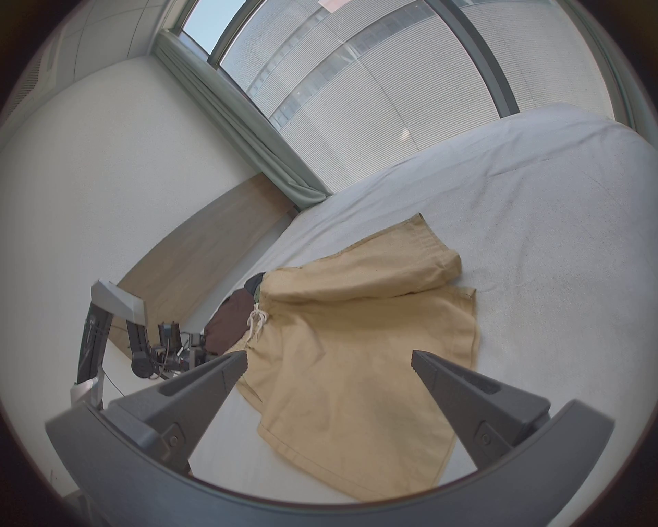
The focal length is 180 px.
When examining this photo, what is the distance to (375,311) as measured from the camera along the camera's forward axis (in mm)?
231

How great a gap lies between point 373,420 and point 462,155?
2.419 feet

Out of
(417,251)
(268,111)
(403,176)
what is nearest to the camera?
(417,251)

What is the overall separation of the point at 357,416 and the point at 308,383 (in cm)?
8.0

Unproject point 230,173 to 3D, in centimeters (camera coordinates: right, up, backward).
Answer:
(-73.8, 67.5, -114.1)

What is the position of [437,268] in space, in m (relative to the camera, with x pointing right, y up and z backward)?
(0.120, -0.005, -0.178)

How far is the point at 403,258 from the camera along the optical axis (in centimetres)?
28.5

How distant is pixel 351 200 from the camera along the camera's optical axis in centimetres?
81.0

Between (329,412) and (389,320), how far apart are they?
0.135 m

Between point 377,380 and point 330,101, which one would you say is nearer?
point 377,380

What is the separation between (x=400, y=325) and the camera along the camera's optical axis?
196 mm

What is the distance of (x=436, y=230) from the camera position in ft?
0.954

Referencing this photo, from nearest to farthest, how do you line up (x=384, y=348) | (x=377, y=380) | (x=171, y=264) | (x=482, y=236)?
1. (x=377, y=380)
2. (x=384, y=348)
3. (x=482, y=236)
4. (x=171, y=264)

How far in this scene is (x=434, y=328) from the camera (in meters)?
0.166

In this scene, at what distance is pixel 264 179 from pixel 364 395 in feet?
4.896

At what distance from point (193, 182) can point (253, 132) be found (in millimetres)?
543

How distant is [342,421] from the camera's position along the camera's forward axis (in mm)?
156

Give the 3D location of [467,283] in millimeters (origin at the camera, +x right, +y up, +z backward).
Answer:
(172, -24, -184)

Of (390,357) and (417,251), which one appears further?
(417,251)

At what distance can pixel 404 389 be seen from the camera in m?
0.143

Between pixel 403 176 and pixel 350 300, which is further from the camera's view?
pixel 403 176

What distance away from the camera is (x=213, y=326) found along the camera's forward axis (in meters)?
0.508

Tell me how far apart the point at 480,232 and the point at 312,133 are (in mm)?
1279
